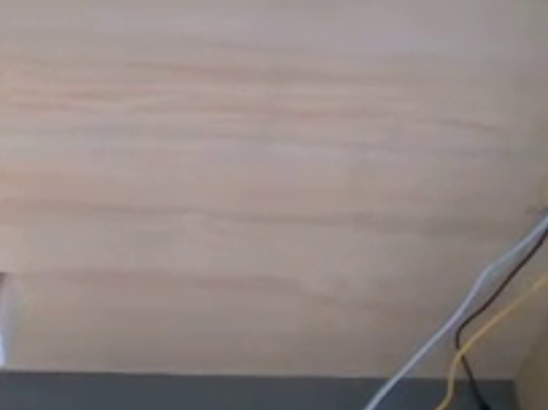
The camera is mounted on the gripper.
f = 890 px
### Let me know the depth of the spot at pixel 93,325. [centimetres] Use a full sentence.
Looking through the camera, the spot at pixel 93,325 is about 118.8 centimetres away.

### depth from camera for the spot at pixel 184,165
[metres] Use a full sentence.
The camera sees the spot at pixel 184,165 at a depth of 1.007 metres.

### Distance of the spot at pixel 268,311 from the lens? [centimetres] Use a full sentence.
Relative to the camera, the spot at pixel 268,311 sits at a depth of 120.2 centimetres.

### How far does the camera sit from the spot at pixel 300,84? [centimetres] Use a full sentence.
Seen from the camera, the spot at pixel 300,84 lies at a depth of 94.8 centimetres.

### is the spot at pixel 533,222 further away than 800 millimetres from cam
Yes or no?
Yes.

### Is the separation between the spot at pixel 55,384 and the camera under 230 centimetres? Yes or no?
Yes.

